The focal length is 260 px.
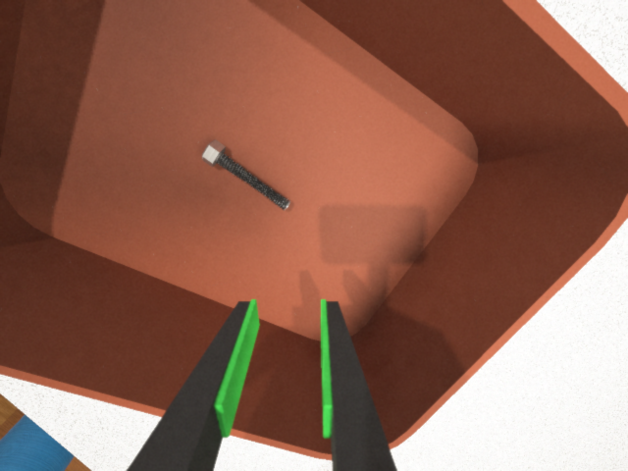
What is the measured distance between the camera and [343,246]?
0.591 ft

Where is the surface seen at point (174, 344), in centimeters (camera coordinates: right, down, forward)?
(-7.8, 6.1, 14.3)

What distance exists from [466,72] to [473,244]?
0.293 feet

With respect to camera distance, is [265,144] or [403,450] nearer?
[265,144]

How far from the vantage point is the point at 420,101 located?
0.149 meters

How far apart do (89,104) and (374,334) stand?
22.7cm

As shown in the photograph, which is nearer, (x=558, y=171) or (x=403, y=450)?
(x=558, y=171)

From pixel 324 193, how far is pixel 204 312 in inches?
4.49

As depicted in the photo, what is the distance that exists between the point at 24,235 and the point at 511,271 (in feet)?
0.882

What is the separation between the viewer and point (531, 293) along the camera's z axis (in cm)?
11.0

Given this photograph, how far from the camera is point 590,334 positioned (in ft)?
0.768

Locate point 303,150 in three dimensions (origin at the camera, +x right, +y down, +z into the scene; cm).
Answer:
(-0.6, -5.1, 15.5)

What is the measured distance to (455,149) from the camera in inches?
6.34

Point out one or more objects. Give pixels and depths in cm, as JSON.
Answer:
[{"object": "bolt", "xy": [218, 157], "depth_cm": 14.3}, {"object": "bin", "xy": [373, 158], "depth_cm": 15.9}]

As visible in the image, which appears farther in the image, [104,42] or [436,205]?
[436,205]

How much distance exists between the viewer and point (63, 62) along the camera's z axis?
13.1cm

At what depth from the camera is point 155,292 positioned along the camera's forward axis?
0.167 metres

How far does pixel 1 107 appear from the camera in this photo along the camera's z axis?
133mm
